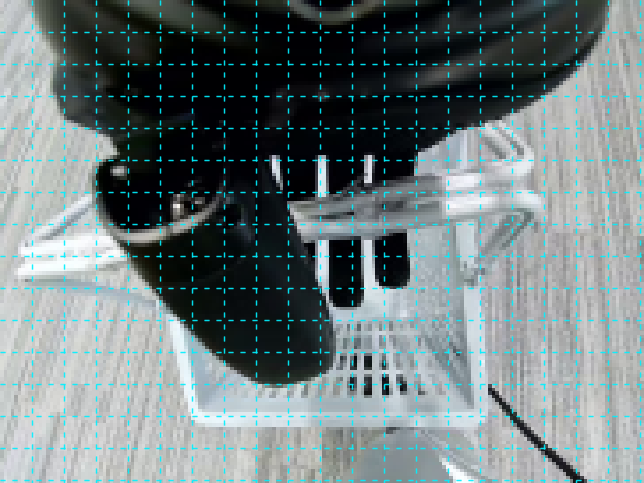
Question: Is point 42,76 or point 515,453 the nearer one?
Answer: point 515,453

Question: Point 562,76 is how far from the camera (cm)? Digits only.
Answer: 5.7

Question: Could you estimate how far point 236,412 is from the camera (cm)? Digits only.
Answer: 27.5

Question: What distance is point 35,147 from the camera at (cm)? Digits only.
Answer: 98.6

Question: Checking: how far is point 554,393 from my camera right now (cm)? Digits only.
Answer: 52.1

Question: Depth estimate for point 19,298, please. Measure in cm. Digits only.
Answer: 82.0

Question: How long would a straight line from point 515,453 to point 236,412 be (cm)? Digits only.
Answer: 49.9

